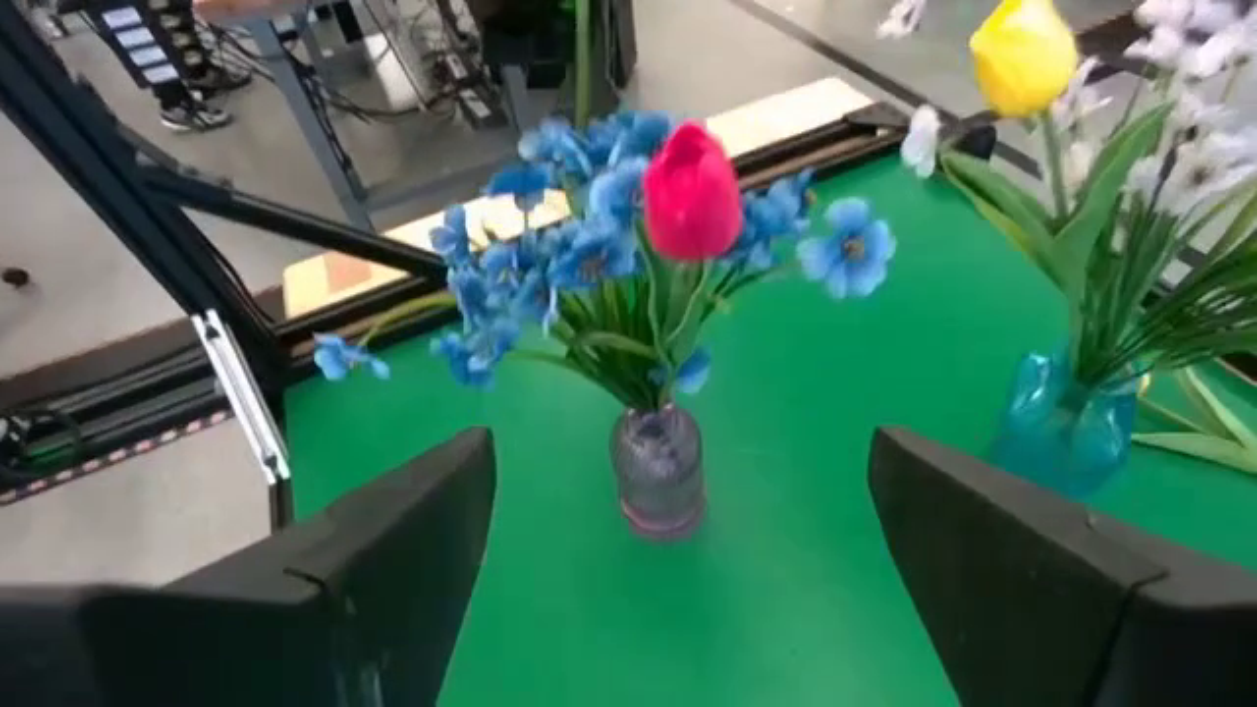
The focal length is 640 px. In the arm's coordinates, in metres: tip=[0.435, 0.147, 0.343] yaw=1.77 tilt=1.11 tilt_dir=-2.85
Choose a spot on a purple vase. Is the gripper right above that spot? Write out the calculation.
Purple vase: at (658, 472)
Going straight down, the gripper lands: below the image
Error right in the image ~ -0.039 m
Error up in the image ~ 0.159 m
Image right, in the arm's axes = (cos(yaw), sin(yaw)) = (cos(1.77), sin(1.77)) = (-0.198, 0.980)
Image up, in the arm's axes = (-sin(yaw), cos(yaw)) = (-0.980, -0.198)
Move = error right * image right + error up * image up = -0.039 * (-0.198, 0.980) + 0.159 * (-0.980, -0.198) = (-0.148, -0.070) m
Goal = tip + move = (0.435, 0.147) + (-0.148, -0.070) = (0.287, 0.077) m
Distance to move = sqrt((-0.148)**2 + (-0.070)**2) = 0.164 m
Lined up (within 0.02 m)? 0.164 >= 0.02, so no
